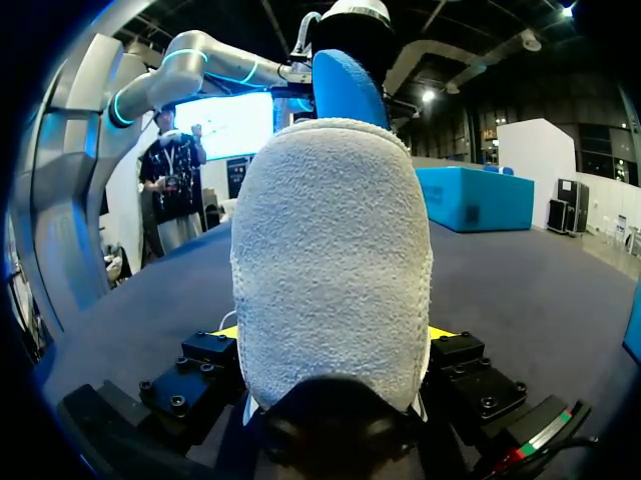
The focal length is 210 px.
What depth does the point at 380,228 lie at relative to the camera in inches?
2.28

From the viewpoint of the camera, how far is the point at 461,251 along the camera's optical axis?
0.982 ft

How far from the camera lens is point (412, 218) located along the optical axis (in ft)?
0.20

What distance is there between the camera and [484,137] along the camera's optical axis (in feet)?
14.22

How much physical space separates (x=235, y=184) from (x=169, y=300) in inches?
189.96

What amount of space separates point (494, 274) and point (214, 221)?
3.98m

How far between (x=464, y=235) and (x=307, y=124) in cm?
42.4

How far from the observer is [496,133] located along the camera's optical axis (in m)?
3.85

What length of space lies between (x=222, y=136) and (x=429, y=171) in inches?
72.01

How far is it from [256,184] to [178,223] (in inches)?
63.40

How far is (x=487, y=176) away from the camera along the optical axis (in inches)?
14.09

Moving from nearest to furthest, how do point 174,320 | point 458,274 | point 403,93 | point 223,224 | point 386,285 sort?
point 386,285, point 174,320, point 458,274, point 223,224, point 403,93

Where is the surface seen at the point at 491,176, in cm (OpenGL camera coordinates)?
(35.1, 15.6, -35.7)

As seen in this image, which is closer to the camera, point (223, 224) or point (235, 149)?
point (223, 224)

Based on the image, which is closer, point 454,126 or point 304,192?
point 304,192

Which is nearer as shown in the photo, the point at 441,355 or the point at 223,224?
the point at 441,355

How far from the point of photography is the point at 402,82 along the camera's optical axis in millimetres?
4398

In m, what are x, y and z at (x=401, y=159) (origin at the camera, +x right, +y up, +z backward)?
(0.022, 0.029, -0.063)

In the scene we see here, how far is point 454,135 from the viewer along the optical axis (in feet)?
16.67

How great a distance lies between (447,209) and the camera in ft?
1.43

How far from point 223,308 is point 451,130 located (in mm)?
7184

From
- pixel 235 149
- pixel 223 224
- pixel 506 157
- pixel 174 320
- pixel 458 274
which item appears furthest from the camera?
pixel 506 157

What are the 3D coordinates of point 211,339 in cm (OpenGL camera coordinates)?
(-5.5, -4.2, -7.6)
